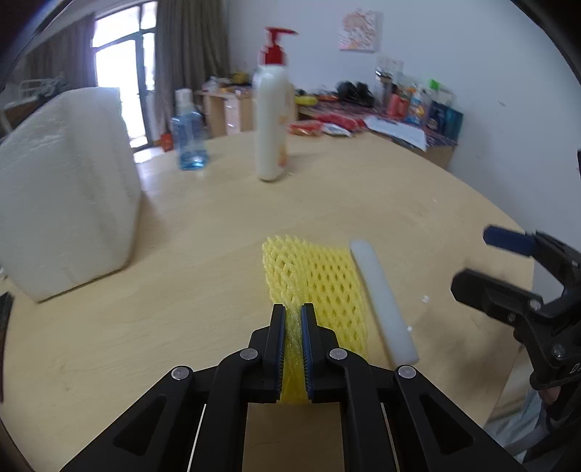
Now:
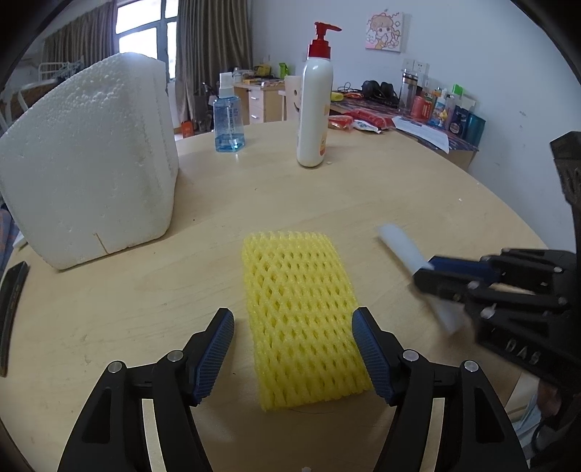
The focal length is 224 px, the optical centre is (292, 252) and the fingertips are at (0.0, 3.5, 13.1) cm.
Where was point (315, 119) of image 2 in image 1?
[271, 130]
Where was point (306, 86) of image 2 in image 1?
[261, 97]
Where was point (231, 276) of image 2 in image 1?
[182, 305]
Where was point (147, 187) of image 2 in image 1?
[102, 223]
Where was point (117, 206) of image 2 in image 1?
[77, 243]
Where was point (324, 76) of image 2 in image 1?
[279, 84]
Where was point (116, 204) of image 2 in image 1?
[76, 241]
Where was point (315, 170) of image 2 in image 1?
[276, 183]
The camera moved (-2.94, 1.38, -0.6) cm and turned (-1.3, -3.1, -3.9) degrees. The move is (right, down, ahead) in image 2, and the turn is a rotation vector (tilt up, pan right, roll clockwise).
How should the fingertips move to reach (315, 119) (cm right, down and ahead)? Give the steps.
Same point in image 1: (271, 130)
Lens distortion: too large to triangulate
Depth ≈ 22.6 cm
Right of the camera ≈ 2.7 cm
Down from the camera ≈ -15.5 cm
From the fingertips = (right, down, depth) - fingertips = (2.7, -15.5, 22.6) - (0.0, 3.5, 13.1) = (2.7, -19.0, 9.5) cm
If I closed now, would that point be between the fingertips? no
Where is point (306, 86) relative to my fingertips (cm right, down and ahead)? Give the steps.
Same point in image 1: (261, 97)
Lens distortion: too large to triangulate
Depth ≈ 20.0 cm
Right of the camera ≈ 1.6 cm
Down from the camera ≈ -18.6 cm
From the fingertips = (right, down, depth) - fingertips = (1.6, -18.6, 20.0) - (0.0, 3.5, 13.1) = (1.6, -22.1, 6.9) cm
If I closed now, would that point be between the fingertips? no
